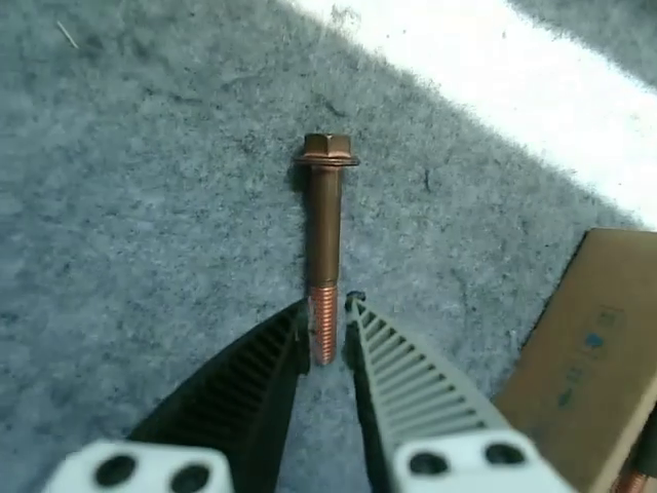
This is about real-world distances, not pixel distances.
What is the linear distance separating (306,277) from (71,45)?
9.5cm

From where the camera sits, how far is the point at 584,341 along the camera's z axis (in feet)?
0.541

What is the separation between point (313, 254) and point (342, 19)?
78 mm

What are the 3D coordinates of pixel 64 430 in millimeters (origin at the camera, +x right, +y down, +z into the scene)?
(-75, 52, 131)

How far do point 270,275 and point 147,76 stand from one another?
0.069m

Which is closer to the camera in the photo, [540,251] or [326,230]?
[326,230]

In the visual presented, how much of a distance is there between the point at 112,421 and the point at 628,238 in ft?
0.612

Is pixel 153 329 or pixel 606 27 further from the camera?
pixel 606 27

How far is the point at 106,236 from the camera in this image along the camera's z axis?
13.2 cm

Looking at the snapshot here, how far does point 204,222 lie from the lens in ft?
0.465

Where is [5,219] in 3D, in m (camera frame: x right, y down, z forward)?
(-0.086, -0.007, 0.124)

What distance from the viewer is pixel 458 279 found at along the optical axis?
0.174m

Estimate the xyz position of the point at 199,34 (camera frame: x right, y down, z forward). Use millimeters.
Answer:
(-38, -63, 138)

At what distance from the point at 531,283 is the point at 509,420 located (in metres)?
0.053

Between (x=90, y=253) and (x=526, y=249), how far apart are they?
0.155m

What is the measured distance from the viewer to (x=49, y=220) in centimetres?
12.7

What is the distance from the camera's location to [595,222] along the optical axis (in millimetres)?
196

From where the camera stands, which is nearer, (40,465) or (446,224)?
(40,465)

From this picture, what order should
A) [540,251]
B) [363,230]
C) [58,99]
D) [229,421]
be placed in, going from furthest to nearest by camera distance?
[540,251], [363,230], [58,99], [229,421]

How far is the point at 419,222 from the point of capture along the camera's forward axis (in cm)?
16.7

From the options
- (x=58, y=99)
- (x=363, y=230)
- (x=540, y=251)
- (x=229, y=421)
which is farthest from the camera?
(x=540, y=251)

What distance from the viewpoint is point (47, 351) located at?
12.9cm

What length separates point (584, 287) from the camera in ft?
0.583
